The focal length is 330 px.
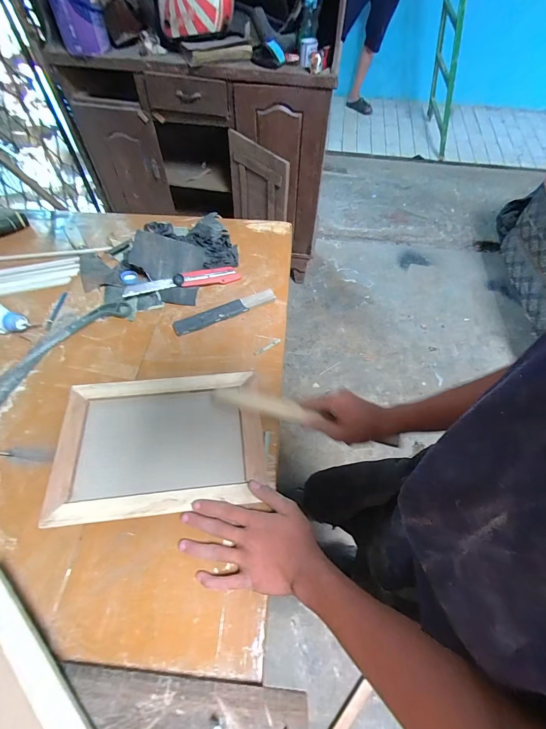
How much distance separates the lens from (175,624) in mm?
385

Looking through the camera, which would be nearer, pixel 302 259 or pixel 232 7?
pixel 232 7

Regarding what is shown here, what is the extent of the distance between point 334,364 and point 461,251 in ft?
3.85

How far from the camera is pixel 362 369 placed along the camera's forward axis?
1.52m

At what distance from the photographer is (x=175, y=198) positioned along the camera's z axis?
5.039 ft

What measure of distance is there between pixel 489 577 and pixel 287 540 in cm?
24.6

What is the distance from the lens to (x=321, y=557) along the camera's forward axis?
15.01 inches

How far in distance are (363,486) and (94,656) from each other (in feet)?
1.46

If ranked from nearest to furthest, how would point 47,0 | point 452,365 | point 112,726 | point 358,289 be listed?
point 112,726 → point 47,0 → point 452,365 → point 358,289

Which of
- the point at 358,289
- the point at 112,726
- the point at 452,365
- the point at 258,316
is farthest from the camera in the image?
the point at 358,289

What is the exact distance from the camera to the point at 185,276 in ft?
2.17

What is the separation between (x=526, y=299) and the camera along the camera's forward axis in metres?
1.52

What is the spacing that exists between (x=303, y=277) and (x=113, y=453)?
60.40 inches

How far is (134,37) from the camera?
3.518 ft

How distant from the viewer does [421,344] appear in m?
1.61

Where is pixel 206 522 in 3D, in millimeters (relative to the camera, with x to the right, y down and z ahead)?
(-88, 209, 437)

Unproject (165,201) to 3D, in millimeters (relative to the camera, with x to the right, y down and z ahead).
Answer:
(-508, -768, 1556)

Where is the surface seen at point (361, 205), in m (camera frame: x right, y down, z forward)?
(0.578, -1.036, 2.156)

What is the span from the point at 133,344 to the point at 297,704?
0.54 meters

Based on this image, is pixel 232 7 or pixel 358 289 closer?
pixel 232 7

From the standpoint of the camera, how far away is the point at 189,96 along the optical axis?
3.609 ft

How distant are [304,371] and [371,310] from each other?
0.53 meters

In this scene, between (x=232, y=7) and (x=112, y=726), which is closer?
(x=112, y=726)
